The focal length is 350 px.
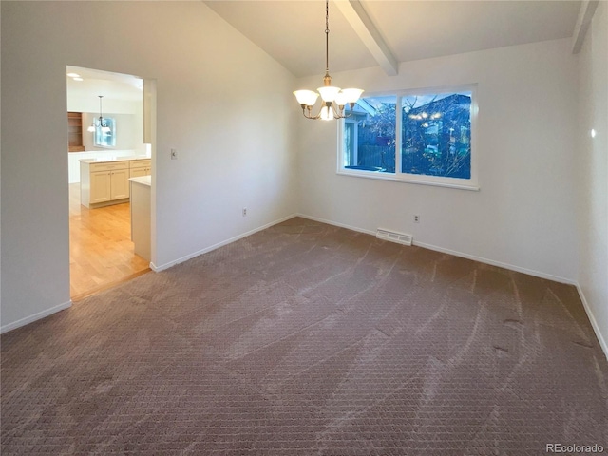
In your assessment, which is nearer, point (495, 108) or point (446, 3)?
point (446, 3)

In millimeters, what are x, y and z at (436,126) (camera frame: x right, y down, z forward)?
(1747, -1334, 4551)

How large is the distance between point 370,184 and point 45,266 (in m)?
3.99

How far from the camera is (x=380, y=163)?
204 inches

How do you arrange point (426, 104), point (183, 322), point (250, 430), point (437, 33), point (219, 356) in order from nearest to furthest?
point (250, 430)
point (219, 356)
point (183, 322)
point (437, 33)
point (426, 104)

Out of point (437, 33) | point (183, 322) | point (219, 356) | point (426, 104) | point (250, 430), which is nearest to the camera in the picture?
point (250, 430)

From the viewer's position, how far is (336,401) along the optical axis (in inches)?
79.4

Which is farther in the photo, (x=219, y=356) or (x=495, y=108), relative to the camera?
(x=495, y=108)

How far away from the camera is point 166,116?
12.1ft

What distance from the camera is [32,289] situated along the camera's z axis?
2803 mm

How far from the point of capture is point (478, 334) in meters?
2.70

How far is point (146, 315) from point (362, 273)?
2.21 meters

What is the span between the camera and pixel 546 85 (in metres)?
3.49

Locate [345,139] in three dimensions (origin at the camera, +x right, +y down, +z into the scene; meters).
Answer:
(0.66, -1.41, 5.48)

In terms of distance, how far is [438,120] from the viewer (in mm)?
4523

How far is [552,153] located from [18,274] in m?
5.00

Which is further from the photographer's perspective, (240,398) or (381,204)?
(381,204)

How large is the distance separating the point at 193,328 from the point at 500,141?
3.73 m

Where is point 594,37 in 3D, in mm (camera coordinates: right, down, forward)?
(2274, -1492, 2705)

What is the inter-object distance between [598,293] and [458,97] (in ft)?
8.81

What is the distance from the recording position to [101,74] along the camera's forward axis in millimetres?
3289

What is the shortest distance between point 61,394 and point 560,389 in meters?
3.00

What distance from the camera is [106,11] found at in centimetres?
301
